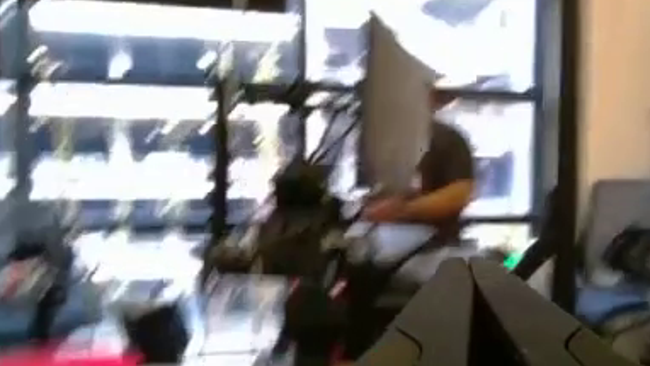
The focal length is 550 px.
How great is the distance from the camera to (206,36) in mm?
3284

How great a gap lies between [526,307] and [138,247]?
348.0 cm

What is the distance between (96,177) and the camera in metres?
3.337

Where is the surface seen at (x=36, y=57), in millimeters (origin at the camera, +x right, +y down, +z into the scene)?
(-1551, -684, 3229)

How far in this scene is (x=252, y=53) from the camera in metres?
3.297

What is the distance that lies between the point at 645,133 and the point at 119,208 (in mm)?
3135

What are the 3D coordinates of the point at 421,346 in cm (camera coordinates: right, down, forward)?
(1.2, 2.1, 6.8)

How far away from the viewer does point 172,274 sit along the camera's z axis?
132.07 inches

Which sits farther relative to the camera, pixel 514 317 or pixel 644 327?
pixel 644 327

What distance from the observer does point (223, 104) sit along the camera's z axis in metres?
1.308

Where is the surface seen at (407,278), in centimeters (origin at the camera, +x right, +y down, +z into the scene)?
(17.5, 19.9, 114.0)

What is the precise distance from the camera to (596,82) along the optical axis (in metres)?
3.093

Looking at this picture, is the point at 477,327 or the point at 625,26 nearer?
the point at 477,327

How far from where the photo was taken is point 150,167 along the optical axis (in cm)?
334.9

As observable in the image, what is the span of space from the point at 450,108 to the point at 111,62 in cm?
203.9

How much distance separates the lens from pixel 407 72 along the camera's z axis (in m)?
1.307

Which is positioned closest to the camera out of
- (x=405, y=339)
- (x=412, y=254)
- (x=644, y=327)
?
(x=405, y=339)

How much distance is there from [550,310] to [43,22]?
141.41 inches

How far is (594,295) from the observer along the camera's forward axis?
8.666 feet

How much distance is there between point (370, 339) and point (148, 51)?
103.66 inches

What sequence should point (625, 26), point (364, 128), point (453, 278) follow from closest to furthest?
1. point (453, 278)
2. point (364, 128)
3. point (625, 26)

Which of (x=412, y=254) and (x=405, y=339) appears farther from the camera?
(x=412, y=254)

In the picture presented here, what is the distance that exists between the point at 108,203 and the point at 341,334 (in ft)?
9.496
